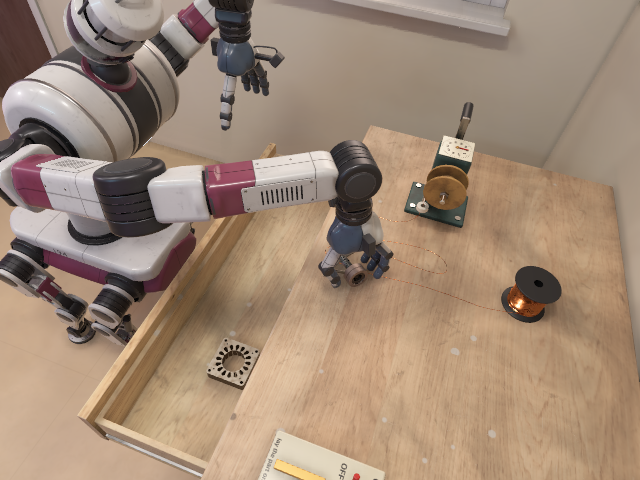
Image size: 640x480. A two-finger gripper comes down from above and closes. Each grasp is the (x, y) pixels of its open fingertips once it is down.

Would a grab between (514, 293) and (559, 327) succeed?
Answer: No

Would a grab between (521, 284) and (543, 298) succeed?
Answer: No

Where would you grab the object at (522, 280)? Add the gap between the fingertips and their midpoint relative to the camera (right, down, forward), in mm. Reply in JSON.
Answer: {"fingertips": [[509, 278], [554, 308]], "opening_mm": 90, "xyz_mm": [386, 97, 794]}

